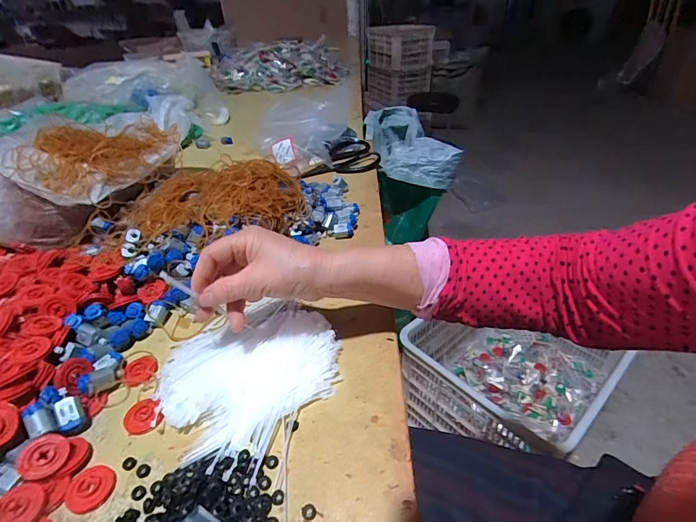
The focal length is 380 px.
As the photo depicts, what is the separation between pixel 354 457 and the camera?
0.301 metres

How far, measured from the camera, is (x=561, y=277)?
34.0cm

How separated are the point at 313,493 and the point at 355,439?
5.1cm

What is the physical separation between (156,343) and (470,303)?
1.070 feet

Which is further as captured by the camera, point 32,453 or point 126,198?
point 126,198

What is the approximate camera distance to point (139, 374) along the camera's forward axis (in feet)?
1.207

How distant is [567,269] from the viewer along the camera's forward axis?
337mm

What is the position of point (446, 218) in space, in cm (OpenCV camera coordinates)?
(48.5, -20.7, 189.4)

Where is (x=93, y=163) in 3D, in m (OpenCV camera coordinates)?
(-0.352, -0.134, 0.531)

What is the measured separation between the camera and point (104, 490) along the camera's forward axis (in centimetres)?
28.9

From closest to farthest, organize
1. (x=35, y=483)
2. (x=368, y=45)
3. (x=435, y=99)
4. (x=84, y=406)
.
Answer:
(x=35, y=483) → (x=84, y=406) → (x=435, y=99) → (x=368, y=45)

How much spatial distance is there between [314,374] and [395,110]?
91.3 cm

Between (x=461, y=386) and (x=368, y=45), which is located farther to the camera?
(x=368, y=45)

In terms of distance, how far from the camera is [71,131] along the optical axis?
55.9 cm

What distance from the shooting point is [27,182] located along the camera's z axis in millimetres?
508

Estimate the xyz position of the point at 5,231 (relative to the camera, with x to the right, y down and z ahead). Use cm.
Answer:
(-47.3, -4.1, 53.0)

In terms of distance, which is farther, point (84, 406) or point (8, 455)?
point (84, 406)

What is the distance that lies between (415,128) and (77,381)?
2.599 feet

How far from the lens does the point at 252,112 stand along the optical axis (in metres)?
1.171

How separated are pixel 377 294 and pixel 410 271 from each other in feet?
0.121

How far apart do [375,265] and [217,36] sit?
1880mm

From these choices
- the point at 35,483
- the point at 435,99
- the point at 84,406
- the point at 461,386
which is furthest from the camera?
the point at 435,99

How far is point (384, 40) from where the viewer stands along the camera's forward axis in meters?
2.367
